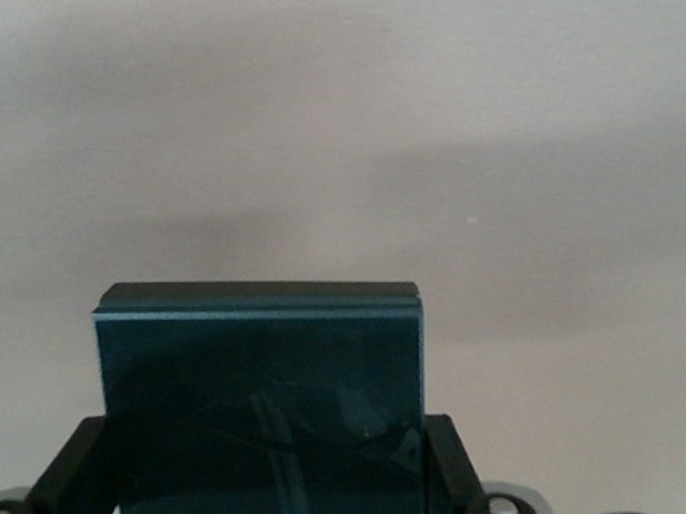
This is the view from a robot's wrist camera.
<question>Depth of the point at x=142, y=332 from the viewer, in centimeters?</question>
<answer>Around 13.2 cm</answer>
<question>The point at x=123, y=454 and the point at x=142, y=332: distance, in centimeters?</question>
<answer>Around 3.0 cm</answer>
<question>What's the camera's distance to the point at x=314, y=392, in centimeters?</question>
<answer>Around 13.6 cm</answer>
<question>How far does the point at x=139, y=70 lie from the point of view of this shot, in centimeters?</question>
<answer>Around 22.1 cm</answer>
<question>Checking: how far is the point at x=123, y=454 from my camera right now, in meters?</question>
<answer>Around 0.140 m</answer>
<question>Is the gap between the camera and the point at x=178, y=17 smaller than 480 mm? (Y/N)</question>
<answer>Y</answer>
